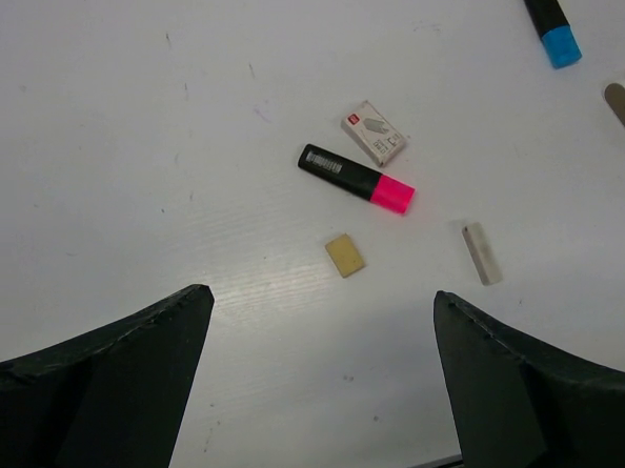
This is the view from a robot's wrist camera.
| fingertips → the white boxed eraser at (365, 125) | 0.253 meters. |
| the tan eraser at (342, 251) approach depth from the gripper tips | 0.143 meters. |
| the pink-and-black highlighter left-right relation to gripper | Right. |
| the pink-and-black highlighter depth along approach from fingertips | 0.184 meters. |
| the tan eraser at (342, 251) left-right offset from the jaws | 0.010 meters to the right. |
